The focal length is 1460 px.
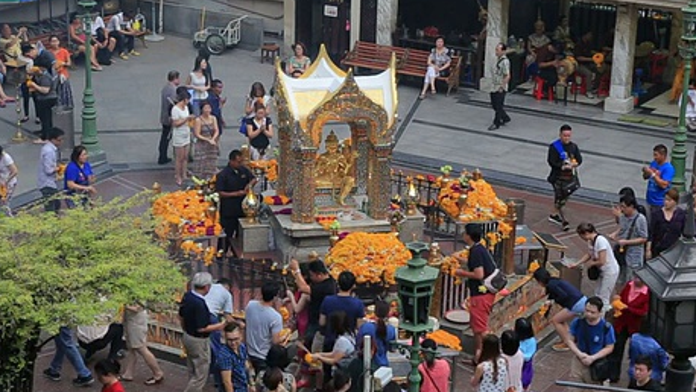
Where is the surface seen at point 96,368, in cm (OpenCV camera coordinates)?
(-243, 167, 1410)

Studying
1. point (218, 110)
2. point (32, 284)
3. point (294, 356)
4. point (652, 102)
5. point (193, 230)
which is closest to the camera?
point (32, 284)

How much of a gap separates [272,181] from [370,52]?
10.9m

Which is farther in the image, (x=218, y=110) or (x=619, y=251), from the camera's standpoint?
(x=218, y=110)

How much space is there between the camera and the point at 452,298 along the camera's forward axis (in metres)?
18.5

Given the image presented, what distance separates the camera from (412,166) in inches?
1035

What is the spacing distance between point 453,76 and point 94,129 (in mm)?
8909

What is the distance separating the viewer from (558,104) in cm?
3072

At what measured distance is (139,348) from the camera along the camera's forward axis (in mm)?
16758

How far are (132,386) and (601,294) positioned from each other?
5902mm

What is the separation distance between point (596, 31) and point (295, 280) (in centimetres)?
1686

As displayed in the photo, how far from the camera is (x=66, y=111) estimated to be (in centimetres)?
2634

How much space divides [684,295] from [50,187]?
13938 millimetres

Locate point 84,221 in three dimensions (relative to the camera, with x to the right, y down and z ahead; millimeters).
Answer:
(-2625, 250, 14542)

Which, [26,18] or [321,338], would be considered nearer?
[321,338]

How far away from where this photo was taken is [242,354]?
15.0 meters

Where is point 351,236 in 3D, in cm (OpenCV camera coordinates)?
(5, 52, 1870)

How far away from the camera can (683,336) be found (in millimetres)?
9937

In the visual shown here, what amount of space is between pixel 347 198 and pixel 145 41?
16289mm

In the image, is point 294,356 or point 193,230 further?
point 193,230

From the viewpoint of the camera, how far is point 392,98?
66.9ft

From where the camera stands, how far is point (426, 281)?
39.7ft

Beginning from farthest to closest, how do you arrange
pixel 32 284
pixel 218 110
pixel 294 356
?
pixel 218 110, pixel 294 356, pixel 32 284
